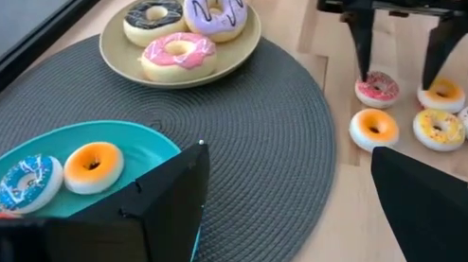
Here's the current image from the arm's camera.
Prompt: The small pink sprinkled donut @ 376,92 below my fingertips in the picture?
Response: no

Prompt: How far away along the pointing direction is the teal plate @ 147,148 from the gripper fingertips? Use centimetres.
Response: 15.8 centimetres

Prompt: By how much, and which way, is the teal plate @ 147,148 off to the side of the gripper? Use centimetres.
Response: left by 12.3 centimetres

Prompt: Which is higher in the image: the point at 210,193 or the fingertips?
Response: the fingertips

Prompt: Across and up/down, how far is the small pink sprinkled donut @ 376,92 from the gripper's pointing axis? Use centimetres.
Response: right by 10.8 centimetres, then down by 4.6 centimetres

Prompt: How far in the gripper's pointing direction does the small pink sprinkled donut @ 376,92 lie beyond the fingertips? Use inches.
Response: 8.8 inches

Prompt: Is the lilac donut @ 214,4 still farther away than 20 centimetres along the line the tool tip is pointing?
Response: yes

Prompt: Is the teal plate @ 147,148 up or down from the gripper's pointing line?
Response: down

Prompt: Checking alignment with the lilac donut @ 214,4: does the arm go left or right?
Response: left

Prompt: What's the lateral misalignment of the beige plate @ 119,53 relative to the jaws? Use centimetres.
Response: left by 19.1 centimetres

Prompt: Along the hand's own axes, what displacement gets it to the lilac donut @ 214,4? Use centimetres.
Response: left by 7.9 centimetres, then up by 4.3 centimetres, then forward by 31.7 centimetres

